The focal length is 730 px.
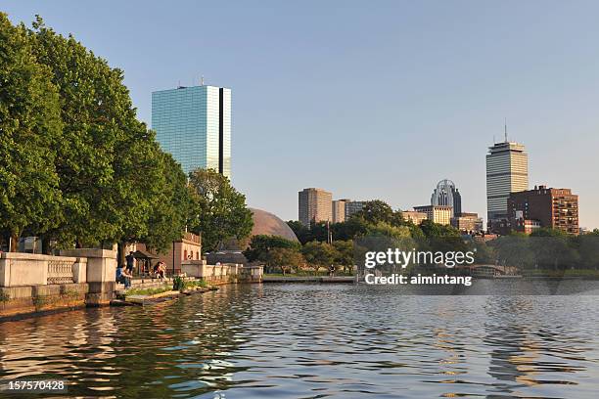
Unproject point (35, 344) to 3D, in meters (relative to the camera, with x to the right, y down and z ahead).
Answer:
(-7.26, 4.00, 20.06)

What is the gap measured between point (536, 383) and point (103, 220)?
1456 inches

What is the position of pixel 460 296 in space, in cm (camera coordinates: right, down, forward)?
(1383, 836, 6259)

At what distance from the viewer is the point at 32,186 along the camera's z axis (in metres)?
37.5

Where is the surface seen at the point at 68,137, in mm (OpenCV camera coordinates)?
(-14063, -3776, 44281)

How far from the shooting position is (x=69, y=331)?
24.5 m

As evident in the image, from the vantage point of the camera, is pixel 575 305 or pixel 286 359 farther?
pixel 575 305

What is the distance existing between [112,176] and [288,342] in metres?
28.5

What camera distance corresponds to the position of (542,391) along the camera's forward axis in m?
13.6

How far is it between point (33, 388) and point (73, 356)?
4.76 meters

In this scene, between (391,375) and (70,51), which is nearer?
(391,375)

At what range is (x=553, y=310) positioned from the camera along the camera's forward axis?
41.8 metres

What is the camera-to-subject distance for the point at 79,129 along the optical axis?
4603 centimetres

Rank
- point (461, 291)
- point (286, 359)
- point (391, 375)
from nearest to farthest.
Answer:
1. point (391, 375)
2. point (286, 359)
3. point (461, 291)

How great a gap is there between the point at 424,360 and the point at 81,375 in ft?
26.7

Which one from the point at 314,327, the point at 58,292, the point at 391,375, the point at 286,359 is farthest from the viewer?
the point at 58,292

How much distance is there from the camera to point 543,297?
61.8 m

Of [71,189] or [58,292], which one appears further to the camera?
[71,189]

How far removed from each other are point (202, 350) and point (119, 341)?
3100 millimetres

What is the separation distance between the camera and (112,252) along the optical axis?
42.1 metres

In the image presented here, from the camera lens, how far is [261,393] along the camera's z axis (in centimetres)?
1312

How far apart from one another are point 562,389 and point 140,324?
18.3 metres

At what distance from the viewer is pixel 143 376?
14641 mm
